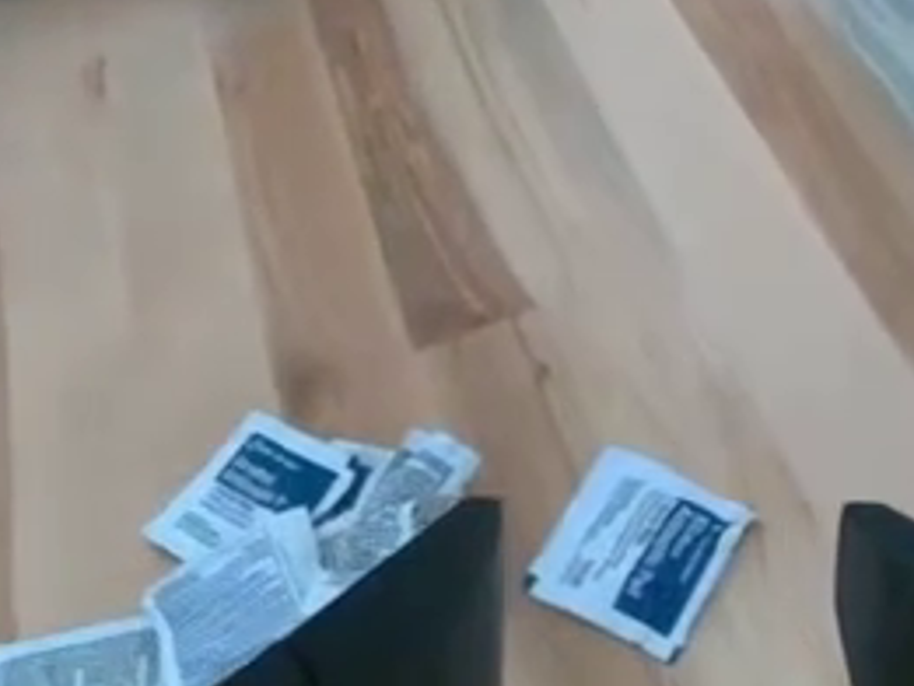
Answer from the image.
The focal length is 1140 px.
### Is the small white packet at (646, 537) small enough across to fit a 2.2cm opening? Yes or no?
no

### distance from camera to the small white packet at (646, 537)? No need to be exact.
It's about 30cm away.

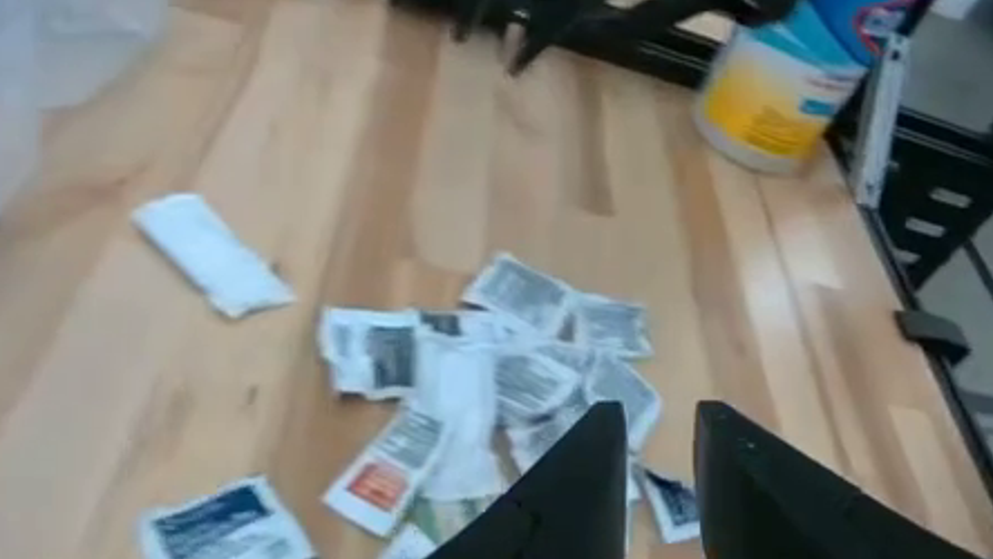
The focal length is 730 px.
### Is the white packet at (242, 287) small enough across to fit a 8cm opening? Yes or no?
yes

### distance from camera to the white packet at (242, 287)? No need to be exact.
It's about 34cm away.

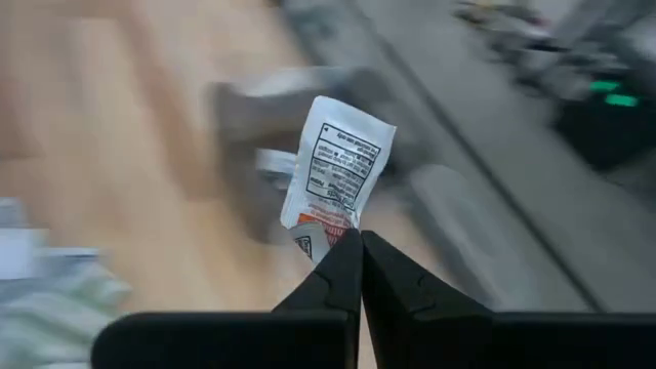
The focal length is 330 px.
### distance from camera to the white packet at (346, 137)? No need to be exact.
It's about 11cm away.

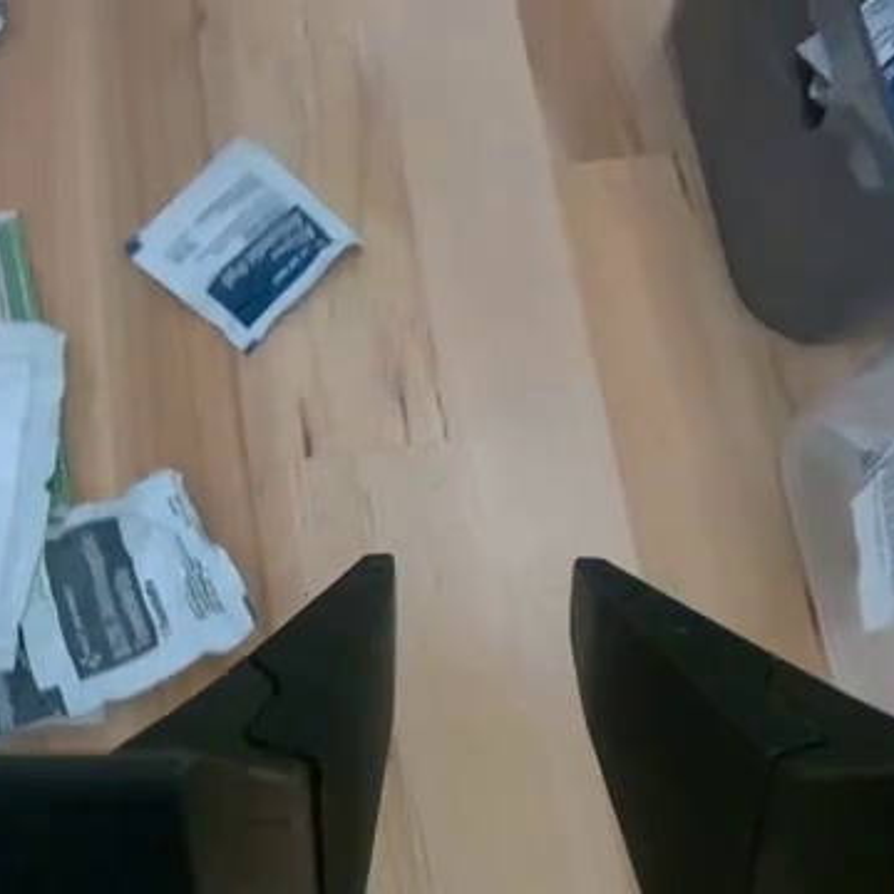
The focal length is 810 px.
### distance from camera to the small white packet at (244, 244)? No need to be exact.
It's about 22cm away.

